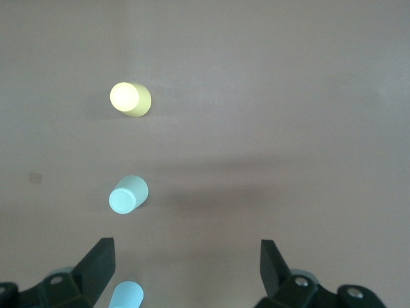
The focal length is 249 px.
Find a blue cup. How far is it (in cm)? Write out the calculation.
Pixel: (126, 297)
Edge pixels: (113, 294), (143, 294)
Apparent size = 143 - 113 = 30 px
Actual size ~ 7.5 cm
Depth = focal length * actual size / apparent size = 249 * 7.5 / 30 = 62.2 cm
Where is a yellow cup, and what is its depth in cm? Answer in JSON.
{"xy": [129, 99], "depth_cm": 48.1}
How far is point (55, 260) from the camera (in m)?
0.610
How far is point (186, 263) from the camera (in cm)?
62.0
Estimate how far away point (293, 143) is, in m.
0.588
